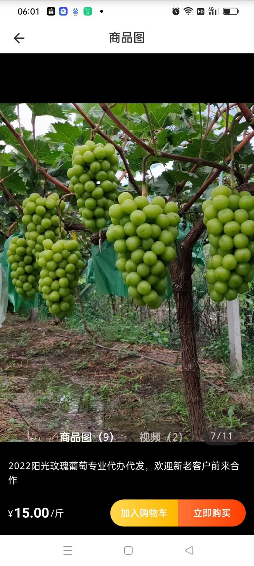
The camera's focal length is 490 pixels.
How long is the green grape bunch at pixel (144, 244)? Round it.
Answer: About 8 in.
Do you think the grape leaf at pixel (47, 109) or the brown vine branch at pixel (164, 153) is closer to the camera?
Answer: The brown vine branch.
